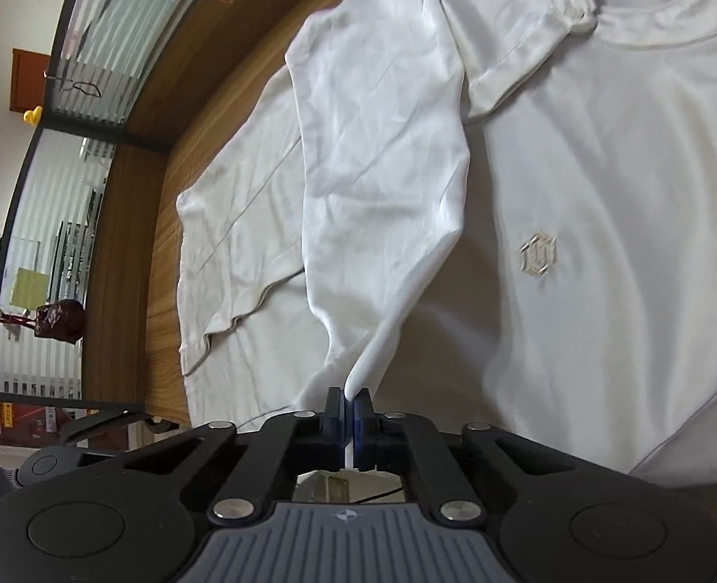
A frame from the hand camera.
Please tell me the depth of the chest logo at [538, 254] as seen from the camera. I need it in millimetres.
Close to 183 millimeters.
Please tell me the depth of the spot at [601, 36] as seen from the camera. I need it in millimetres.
Close to 155 millimeters.
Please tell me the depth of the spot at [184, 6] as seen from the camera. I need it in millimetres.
Close to 435 millimeters.
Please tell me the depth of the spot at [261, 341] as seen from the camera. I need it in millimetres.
Close to 358 millimeters.
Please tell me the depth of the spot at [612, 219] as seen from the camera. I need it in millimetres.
Close to 153 millimeters.
